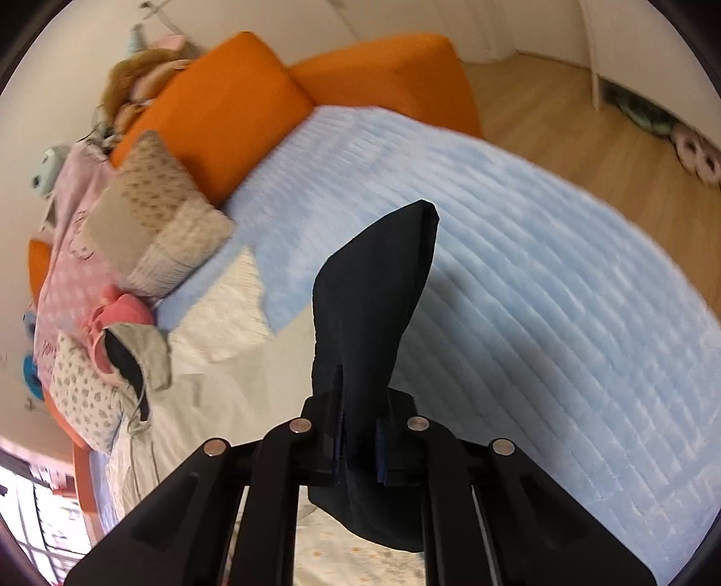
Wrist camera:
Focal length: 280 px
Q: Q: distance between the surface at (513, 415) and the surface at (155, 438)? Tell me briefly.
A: Estimated: 60.1 cm.
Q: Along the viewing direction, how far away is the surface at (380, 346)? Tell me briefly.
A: 10.0 cm.
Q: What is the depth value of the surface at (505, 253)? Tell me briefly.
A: It's roughly 20.7 cm from the lens.
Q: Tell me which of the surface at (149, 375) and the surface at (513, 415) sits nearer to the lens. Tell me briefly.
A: Should be the surface at (513, 415).
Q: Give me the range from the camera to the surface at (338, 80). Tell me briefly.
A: I'd estimate 43.0 cm.
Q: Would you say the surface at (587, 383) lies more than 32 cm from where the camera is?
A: No
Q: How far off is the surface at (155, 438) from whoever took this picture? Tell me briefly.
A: The depth is 39.1 cm.
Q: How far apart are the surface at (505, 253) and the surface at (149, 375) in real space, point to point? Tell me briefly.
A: They're about 71.4 cm apart.
